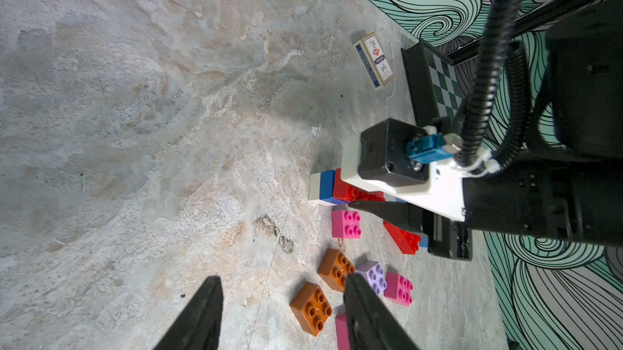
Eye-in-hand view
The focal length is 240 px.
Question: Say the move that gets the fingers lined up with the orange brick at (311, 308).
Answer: Correction is 2.9 centimetres to the right and 15.2 centimetres down.

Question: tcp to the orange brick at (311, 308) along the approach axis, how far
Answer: Approximately 8.3 centimetres.

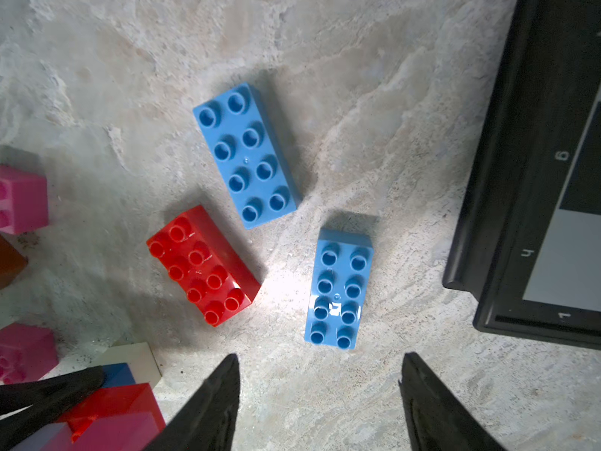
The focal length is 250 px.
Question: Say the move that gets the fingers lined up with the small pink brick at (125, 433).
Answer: Correction is 9.0 centimetres to the left and 4.6 centimetres down.

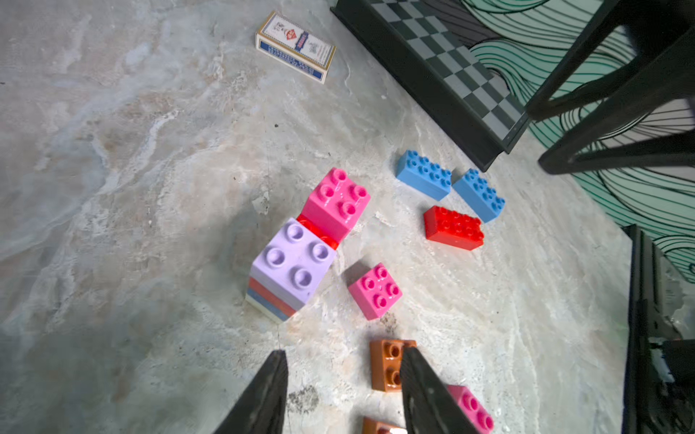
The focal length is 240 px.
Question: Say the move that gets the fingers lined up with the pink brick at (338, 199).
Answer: Correction is 0.3 centimetres to the left and 3.2 centimetres up.

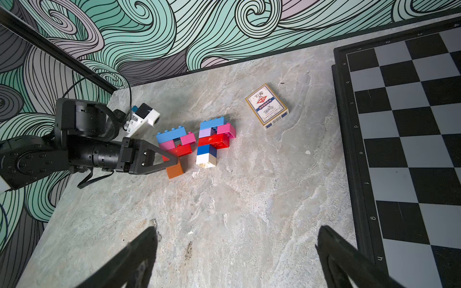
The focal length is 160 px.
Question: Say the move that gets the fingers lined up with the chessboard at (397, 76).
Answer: Correction is 24.5 centimetres to the right and 6.2 centimetres up.

